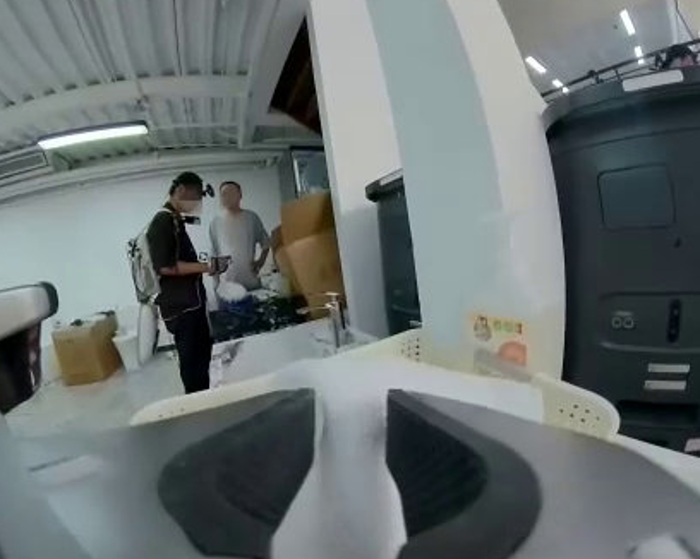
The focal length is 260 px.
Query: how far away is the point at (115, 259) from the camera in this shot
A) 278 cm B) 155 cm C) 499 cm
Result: A
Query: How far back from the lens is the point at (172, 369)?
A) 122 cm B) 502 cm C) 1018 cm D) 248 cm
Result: D
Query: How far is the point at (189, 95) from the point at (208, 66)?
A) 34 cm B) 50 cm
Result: A
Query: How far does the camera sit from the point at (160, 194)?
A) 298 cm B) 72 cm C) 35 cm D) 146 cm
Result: A
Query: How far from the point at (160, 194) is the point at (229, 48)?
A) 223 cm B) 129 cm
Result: A
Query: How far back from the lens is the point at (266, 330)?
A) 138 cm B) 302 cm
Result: A
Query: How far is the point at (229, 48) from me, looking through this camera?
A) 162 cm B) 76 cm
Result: A
